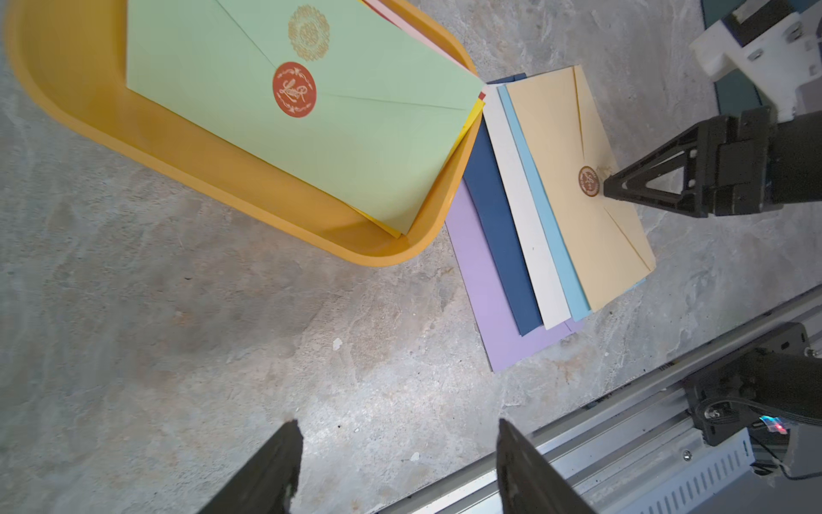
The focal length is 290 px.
> how far to the red seal at 294,89 from gripper tips in each direction
71 mm to the left, 101 mm up and 160 mm forward to reach the red seal at 294,89.
